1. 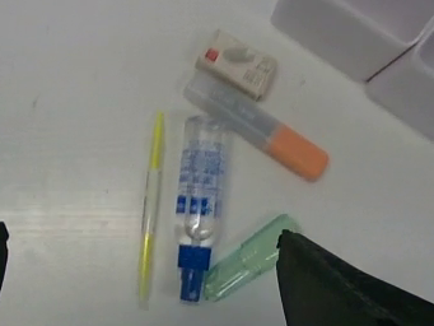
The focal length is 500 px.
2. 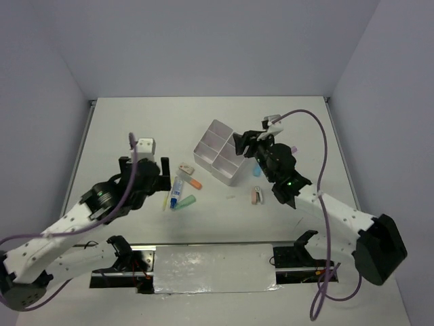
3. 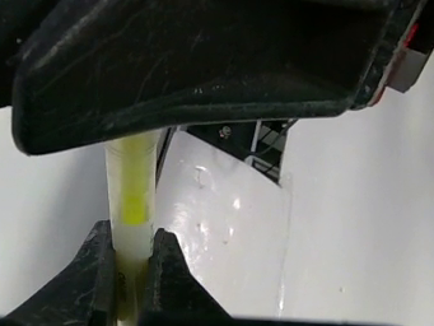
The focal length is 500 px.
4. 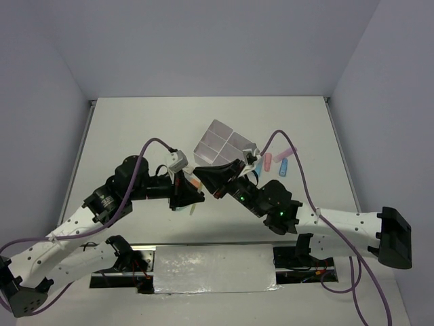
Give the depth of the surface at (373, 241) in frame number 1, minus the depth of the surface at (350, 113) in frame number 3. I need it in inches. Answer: -10.5 inches.
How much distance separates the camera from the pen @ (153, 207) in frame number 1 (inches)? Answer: 14.2 inches.
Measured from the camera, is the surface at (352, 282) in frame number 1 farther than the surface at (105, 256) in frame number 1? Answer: No.
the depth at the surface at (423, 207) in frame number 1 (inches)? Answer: 15.5 inches.
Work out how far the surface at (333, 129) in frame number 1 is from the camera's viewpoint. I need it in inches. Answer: 15.5 inches.
